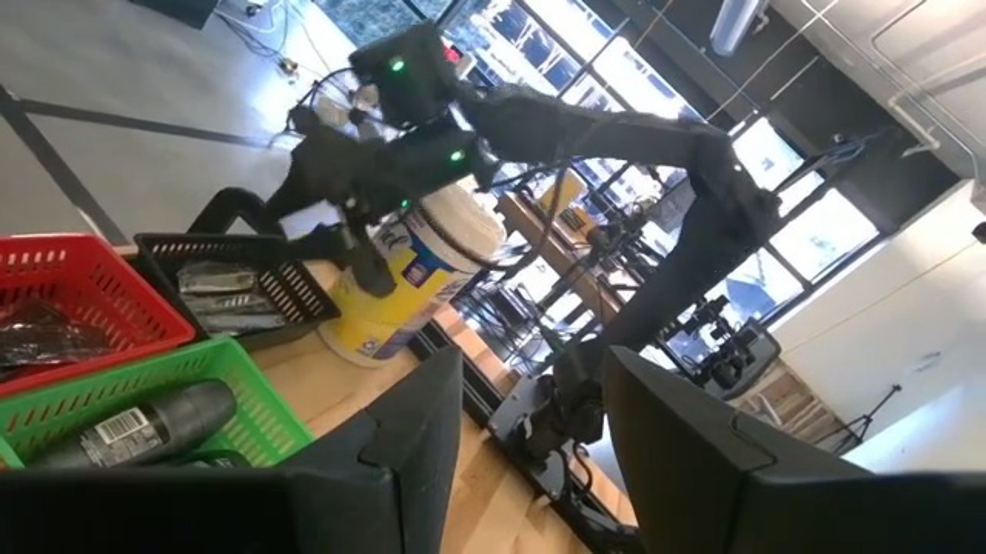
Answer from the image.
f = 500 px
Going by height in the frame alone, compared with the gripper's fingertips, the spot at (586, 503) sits lower.
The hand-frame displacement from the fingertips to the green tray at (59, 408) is 25.0 cm left, 10.2 cm down and 13.3 cm forward.
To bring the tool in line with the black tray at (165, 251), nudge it left.
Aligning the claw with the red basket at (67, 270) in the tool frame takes 30.7 cm left and 5.3 cm down.
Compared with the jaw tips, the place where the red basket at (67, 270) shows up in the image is higher.
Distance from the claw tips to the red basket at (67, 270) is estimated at 38.4 cm.
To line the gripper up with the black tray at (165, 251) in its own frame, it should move 28.3 cm left and 6.0 cm down.
